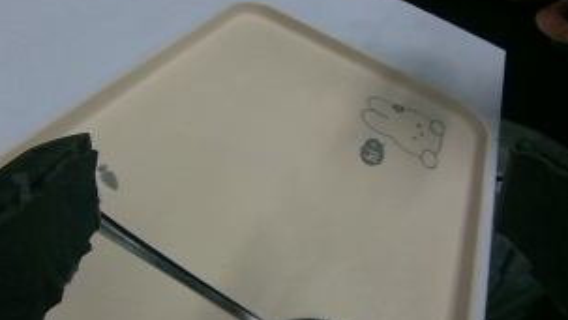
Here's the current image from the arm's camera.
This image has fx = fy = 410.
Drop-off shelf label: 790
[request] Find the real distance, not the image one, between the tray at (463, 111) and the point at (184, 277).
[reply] approx. 0.300 m
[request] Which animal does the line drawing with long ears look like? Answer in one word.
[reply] Rabbit
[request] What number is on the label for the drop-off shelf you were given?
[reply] The drop-off shelf label is 790.
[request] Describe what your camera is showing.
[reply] A beige tray with a simple long-eared animal drawing in one corner sits on a white surface, with a thin metal utensil handle lying across it and dark gripper fingers at the edges.
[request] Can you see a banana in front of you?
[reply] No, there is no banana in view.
